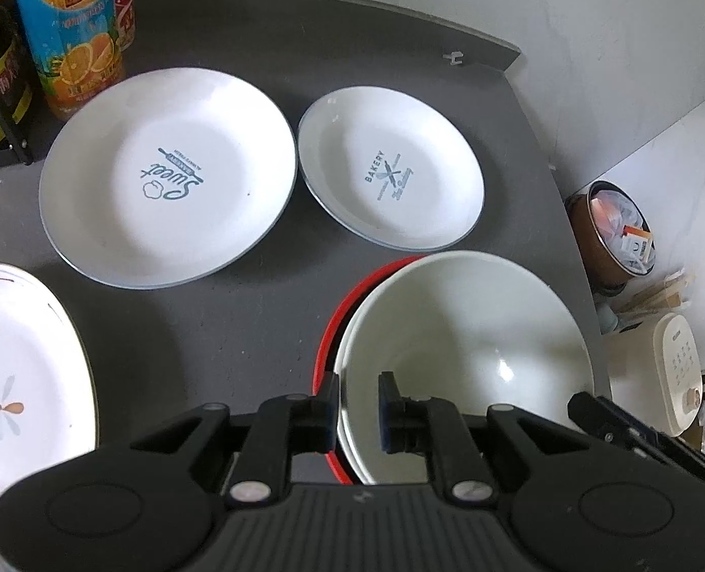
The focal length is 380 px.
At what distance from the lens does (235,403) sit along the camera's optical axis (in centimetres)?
25.2

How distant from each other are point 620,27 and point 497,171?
1.290 ft

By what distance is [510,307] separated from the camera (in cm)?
21.4

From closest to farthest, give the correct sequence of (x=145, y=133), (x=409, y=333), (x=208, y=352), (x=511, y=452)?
(x=511, y=452), (x=409, y=333), (x=208, y=352), (x=145, y=133)

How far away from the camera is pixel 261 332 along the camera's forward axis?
27.4 centimetres

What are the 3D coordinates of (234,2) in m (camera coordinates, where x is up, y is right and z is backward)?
(0.333, -0.141, -0.339)

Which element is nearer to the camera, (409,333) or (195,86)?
(409,333)

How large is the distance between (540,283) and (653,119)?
32.96 inches

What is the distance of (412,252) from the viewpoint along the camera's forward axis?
1.085 feet

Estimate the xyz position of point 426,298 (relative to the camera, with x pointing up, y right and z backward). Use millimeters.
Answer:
(-7, 41, -209)

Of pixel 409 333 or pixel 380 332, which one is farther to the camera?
pixel 409 333

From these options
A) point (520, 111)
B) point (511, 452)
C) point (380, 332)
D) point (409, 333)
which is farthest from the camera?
point (520, 111)

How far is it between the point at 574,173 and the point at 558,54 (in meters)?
0.489

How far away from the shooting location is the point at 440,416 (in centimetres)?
9.1

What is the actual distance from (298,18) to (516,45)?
33.2 cm

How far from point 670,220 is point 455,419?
100.0 cm

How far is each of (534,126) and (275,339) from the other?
2.278 ft

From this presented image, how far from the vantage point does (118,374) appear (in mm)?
231

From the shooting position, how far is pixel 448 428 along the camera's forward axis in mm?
84

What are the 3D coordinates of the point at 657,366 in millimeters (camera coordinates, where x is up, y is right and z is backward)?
(-122, 464, -432)

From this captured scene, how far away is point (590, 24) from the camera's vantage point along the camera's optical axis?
1.312 ft

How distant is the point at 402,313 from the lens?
20.2 centimetres

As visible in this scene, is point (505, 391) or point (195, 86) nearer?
point (505, 391)
